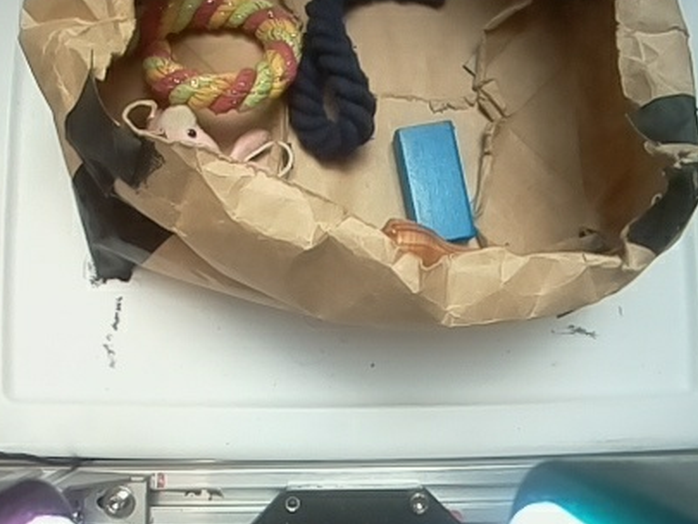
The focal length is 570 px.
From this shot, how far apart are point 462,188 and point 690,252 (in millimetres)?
123

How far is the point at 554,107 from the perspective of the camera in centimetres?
30.8

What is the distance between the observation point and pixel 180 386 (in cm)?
26.8

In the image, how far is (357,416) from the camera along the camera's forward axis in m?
0.27

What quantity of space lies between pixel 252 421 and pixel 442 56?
0.695 ft

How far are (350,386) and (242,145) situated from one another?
129mm

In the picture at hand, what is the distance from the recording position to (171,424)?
0.867 feet

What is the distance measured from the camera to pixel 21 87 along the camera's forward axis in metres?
0.29

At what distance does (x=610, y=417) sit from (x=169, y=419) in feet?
0.71

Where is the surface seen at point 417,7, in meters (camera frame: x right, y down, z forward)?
(0.037, -0.134, 0.314)

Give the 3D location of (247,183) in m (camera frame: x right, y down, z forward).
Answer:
(-0.031, -0.024, 0.175)

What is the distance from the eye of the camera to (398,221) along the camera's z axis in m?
0.28

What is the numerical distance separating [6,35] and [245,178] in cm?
21.6

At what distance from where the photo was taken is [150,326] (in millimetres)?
272

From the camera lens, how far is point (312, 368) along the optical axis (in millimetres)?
275

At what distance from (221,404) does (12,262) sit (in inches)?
5.10

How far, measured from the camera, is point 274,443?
0.27m

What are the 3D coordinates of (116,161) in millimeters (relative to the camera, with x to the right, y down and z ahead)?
(-73, -32, 175)
